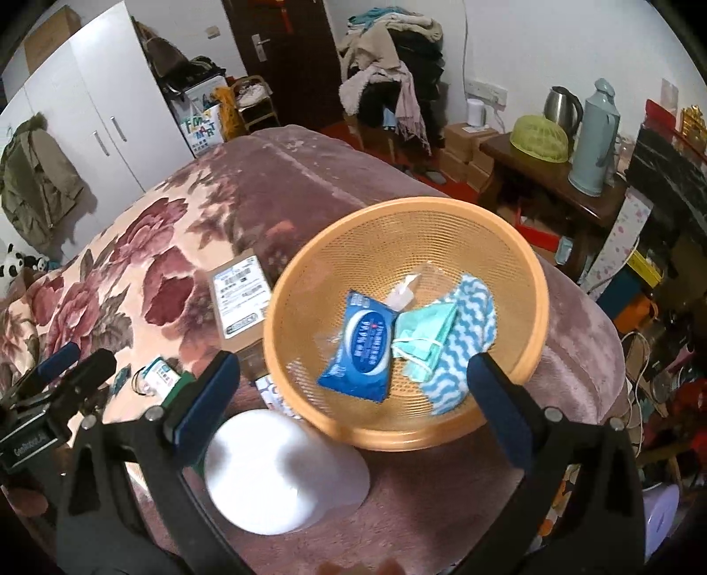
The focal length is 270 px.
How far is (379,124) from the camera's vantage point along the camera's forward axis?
4.461 feet

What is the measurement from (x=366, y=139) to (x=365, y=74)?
55.8cm

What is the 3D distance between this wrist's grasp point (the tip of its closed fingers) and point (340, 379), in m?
0.15

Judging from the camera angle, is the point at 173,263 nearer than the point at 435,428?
No

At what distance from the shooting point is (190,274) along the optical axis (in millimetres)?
501

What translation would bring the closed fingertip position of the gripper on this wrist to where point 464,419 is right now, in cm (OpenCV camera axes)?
(7.7, 5.7, 2.7)

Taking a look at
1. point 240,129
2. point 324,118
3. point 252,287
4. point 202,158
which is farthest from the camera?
point 324,118

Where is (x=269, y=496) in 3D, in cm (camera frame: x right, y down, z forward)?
(-5.1, 13.6, 12.8)

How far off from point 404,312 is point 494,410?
242 mm

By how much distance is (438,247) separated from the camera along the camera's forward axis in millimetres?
331

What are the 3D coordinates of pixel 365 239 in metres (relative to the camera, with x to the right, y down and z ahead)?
(0.021, -0.055, 0.351)

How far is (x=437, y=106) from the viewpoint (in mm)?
1423

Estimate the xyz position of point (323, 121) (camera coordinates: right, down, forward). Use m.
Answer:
(-0.241, -1.495, 2.216)

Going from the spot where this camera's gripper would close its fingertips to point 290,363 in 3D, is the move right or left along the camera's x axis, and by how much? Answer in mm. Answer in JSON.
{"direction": "left", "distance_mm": 60}

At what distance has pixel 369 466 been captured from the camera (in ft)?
0.80

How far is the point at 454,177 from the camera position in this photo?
4.544ft

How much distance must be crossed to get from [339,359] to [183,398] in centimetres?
21.0

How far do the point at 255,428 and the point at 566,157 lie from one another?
1134 mm

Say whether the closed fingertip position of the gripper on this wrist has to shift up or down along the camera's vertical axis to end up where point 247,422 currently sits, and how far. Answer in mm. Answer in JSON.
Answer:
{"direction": "down", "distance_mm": 68}

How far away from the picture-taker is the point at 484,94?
106.8 cm

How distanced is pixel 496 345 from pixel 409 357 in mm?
91

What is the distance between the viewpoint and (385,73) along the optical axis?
3.746 ft

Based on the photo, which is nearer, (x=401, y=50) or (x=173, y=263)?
(x=173, y=263)

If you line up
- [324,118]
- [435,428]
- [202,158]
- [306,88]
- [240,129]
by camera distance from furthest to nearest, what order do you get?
[324,118] > [306,88] > [240,129] > [202,158] > [435,428]

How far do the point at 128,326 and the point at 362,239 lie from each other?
1.787 ft

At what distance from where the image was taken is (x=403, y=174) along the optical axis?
62.3 centimetres

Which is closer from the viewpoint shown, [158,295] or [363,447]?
[363,447]
